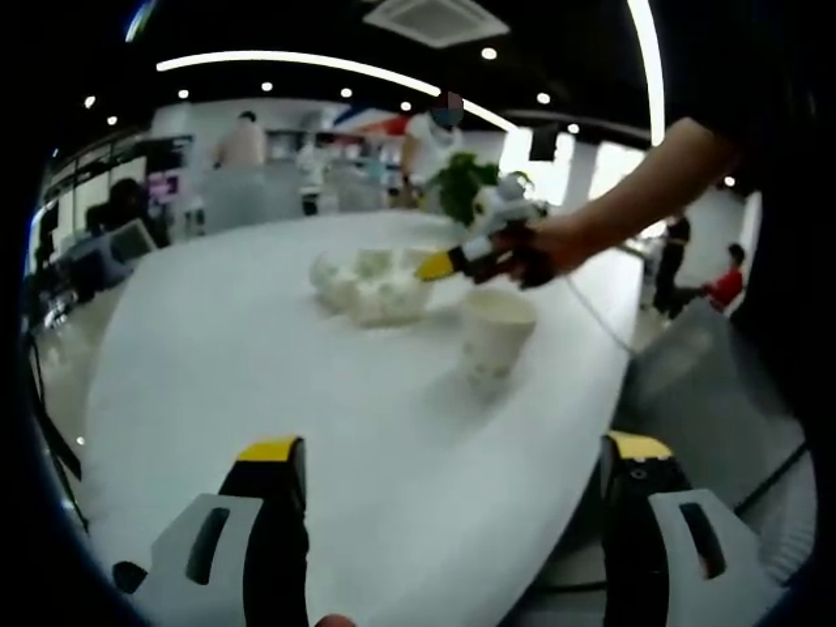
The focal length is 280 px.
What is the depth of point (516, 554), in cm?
13.5
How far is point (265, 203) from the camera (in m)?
0.869
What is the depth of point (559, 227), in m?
0.314
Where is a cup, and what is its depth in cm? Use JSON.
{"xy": [498, 319], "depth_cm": 22.6}
